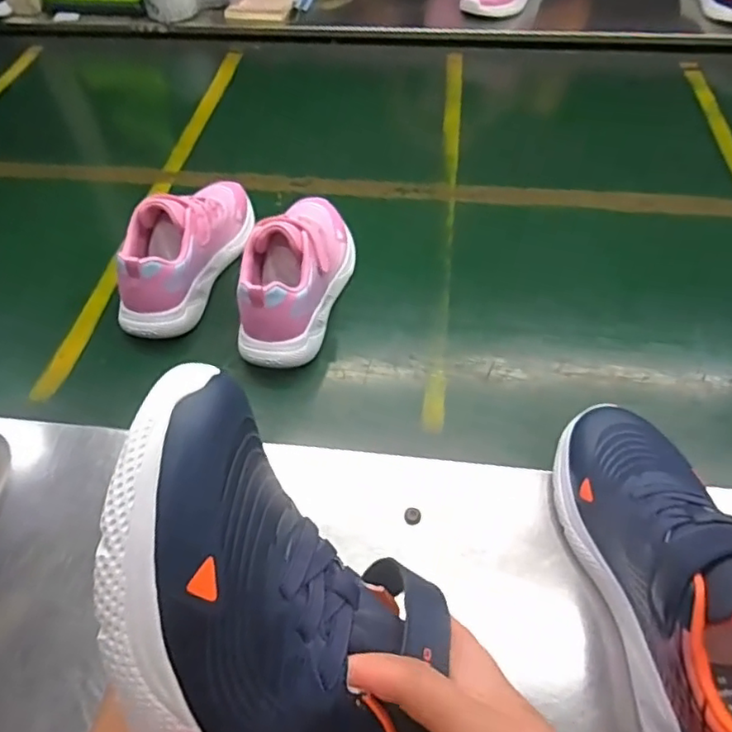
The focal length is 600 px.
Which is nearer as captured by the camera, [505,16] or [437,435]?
[437,435]

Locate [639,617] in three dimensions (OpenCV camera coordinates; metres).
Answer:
(0.155, 0.142, 0.339)

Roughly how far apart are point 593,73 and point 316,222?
0.687 m

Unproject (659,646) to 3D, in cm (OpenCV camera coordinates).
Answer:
(15.3, 14.6, 31.2)

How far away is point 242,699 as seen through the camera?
224 mm

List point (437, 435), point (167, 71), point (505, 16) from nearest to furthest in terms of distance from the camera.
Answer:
point (437, 435) → point (505, 16) → point (167, 71)

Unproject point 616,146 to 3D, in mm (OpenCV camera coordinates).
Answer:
(425, -372, 1015)

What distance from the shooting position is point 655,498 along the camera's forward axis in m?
0.352

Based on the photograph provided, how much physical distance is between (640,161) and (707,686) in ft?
3.025

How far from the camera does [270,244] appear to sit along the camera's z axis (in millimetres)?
551

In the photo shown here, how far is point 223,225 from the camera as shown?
0.607 m

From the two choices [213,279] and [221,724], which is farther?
[213,279]

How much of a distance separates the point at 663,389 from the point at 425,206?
32.3 centimetres

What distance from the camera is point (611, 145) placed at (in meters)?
1.019

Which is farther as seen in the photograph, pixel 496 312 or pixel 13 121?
pixel 13 121

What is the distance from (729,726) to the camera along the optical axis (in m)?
0.272

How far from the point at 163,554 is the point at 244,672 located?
0.189ft

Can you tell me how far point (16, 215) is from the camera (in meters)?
0.762

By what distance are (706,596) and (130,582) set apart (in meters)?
0.262

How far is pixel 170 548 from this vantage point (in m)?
0.208

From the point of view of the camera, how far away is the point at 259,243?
1.755ft

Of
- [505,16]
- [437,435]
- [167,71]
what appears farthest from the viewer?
[167,71]

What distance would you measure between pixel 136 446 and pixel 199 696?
96 millimetres
